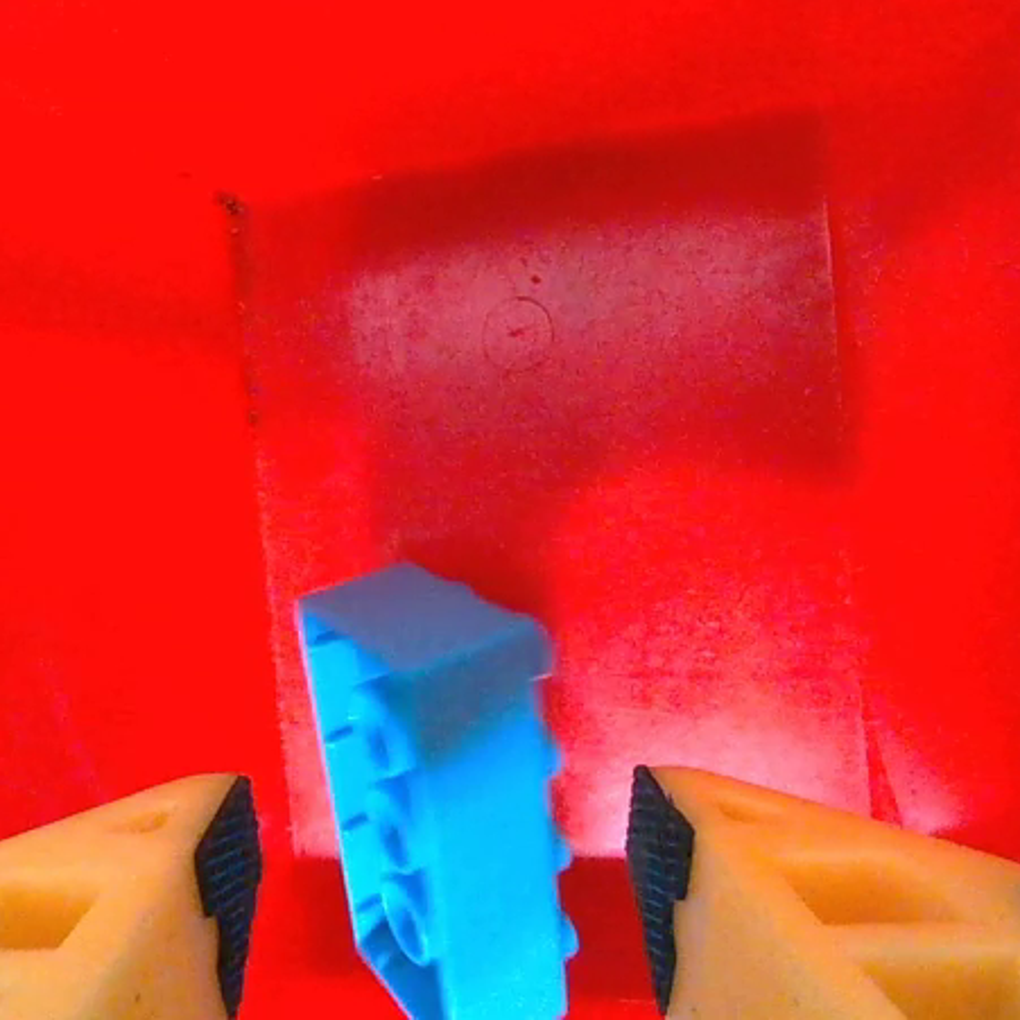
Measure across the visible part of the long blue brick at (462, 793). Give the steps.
True size ≈ 3.0 cm
Opposite edges: (334, 805), (550, 786)
Size in pixels = √((550 - 334)² + (805 - 786)²) = 217 px
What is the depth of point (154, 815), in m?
0.080
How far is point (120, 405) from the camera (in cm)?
12.1
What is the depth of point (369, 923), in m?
0.124
